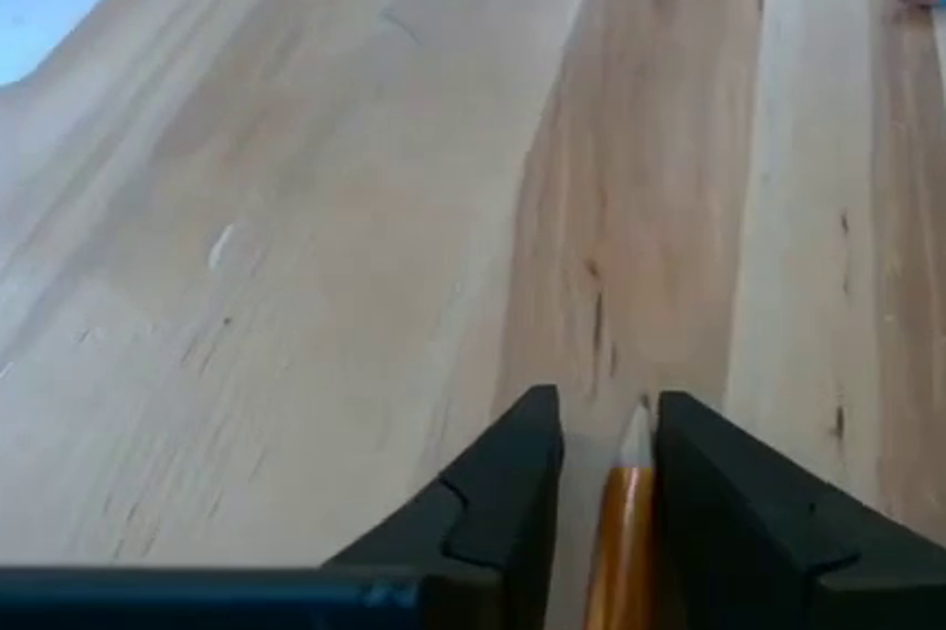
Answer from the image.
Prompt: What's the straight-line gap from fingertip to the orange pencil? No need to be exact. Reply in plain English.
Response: The orange pencil is located 24 millimetres from the end effector's fingertips.

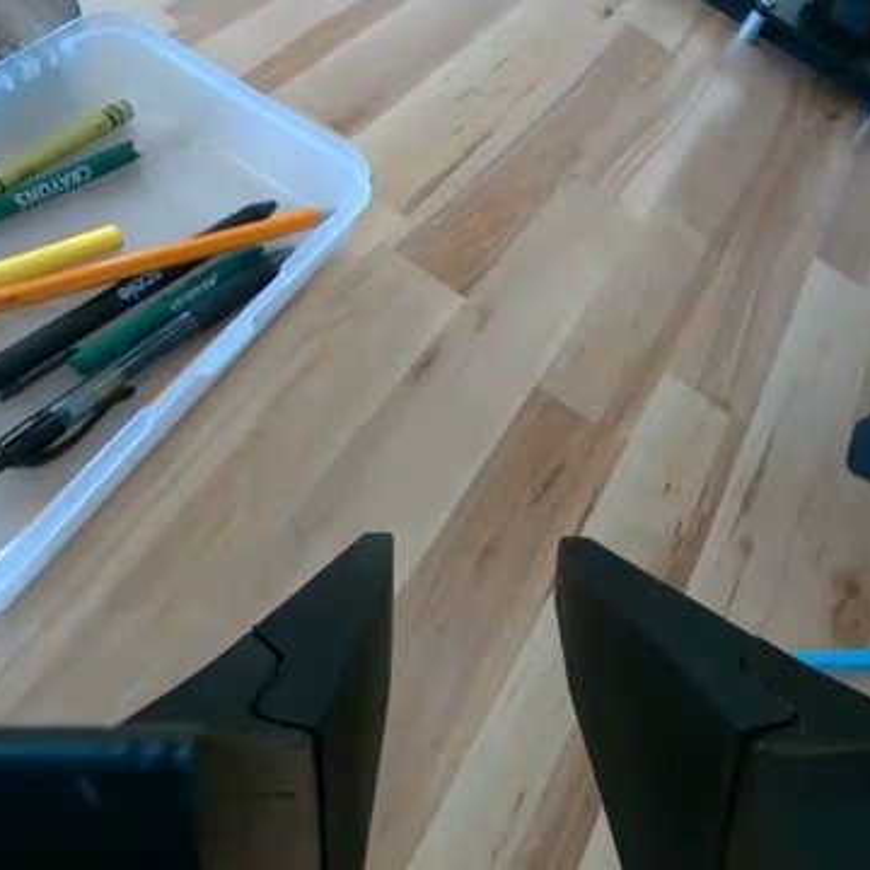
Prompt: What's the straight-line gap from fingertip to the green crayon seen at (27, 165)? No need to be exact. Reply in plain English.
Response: The green crayon seen at (27, 165) is located 276 millimetres from the end effector's fingertips.

